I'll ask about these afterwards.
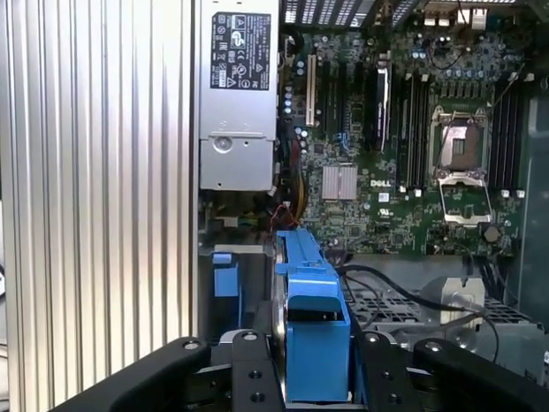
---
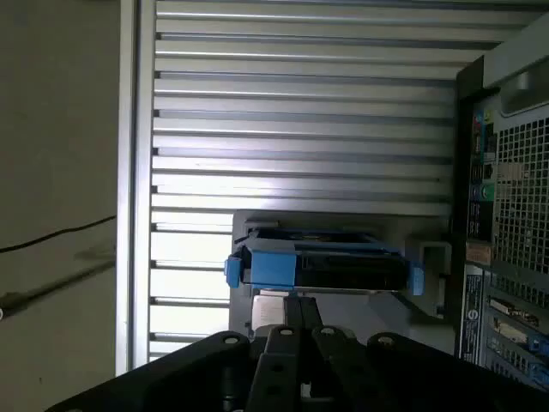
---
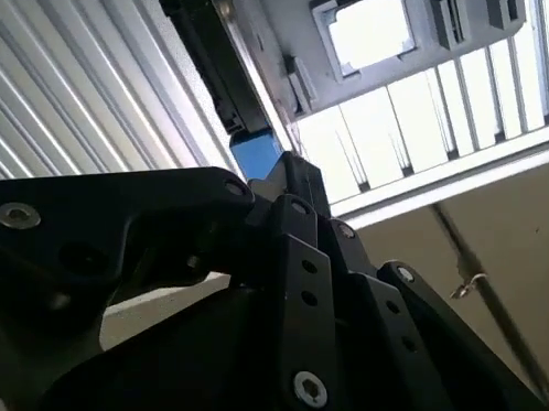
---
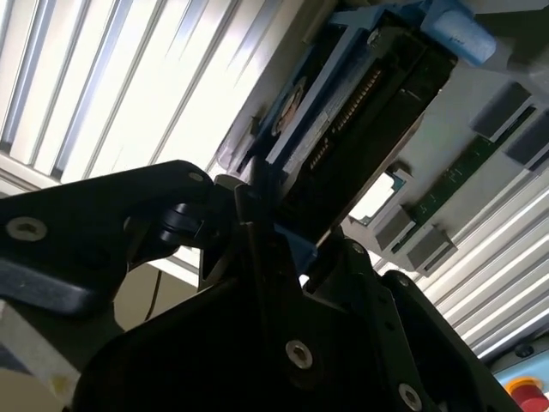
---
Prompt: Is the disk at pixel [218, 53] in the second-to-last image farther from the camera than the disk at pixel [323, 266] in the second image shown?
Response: No

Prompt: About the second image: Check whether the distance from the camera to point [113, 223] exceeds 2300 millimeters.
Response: No

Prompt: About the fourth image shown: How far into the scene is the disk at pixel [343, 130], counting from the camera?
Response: 113 millimeters

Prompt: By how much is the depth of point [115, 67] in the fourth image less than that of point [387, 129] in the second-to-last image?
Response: 119 millimeters

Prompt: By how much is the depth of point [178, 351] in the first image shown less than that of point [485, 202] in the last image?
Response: 171 millimeters

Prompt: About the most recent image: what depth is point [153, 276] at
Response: 315 millimeters

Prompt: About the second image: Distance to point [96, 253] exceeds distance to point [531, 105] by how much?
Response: 946 millimeters

